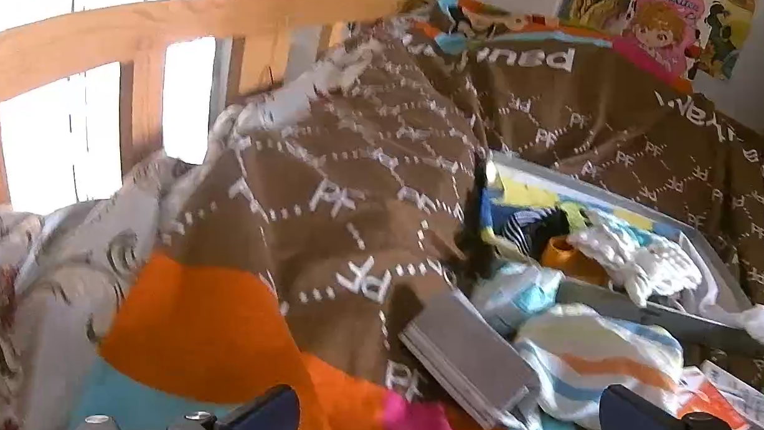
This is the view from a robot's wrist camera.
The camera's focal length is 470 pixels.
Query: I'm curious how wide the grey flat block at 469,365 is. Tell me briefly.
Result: Looks like 4.6 cm.
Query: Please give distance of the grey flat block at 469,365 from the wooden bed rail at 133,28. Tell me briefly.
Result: About 38.8 cm apart.
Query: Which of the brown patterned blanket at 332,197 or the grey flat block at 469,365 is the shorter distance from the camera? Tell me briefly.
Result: Should be the grey flat block.
